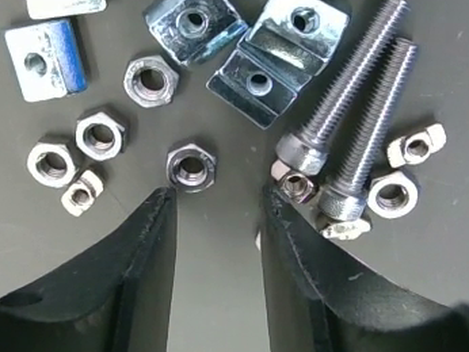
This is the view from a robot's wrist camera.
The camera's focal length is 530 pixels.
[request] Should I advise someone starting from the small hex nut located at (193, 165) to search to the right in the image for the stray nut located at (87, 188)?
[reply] No
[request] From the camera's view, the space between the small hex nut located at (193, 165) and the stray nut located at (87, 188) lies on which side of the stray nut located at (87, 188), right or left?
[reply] Right
